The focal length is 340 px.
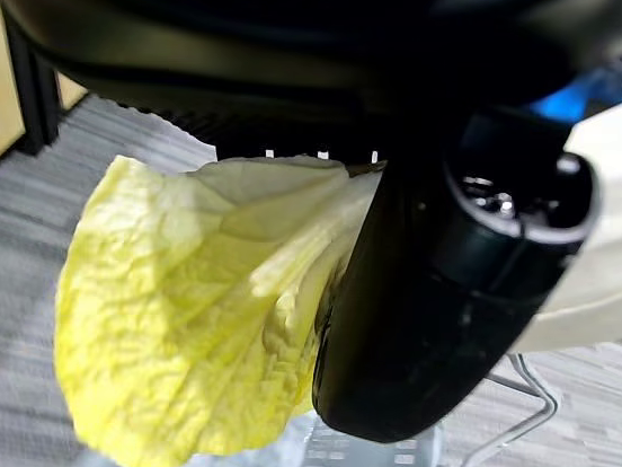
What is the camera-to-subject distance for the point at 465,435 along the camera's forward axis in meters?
0.823

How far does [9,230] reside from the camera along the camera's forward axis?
2.326 ft

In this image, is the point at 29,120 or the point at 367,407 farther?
the point at 29,120

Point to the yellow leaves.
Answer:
(179, 305)

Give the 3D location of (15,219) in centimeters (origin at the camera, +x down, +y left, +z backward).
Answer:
(-2.8, 59.9, -72.4)

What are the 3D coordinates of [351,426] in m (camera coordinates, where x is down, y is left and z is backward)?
(0.047, -0.010, -0.082)

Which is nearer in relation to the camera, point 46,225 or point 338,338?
point 338,338

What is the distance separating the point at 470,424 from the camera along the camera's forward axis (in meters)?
0.847

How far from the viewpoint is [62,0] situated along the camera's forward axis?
4.3cm

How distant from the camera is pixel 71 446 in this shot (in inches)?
21.83

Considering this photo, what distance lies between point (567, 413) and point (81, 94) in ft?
5.429

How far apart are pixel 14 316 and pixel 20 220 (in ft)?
0.697

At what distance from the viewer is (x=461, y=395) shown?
66 millimetres

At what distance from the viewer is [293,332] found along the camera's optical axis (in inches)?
3.35

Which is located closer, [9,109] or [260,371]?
[260,371]

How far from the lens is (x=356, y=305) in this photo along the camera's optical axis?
0.216 feet

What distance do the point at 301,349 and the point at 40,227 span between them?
0.855 metres
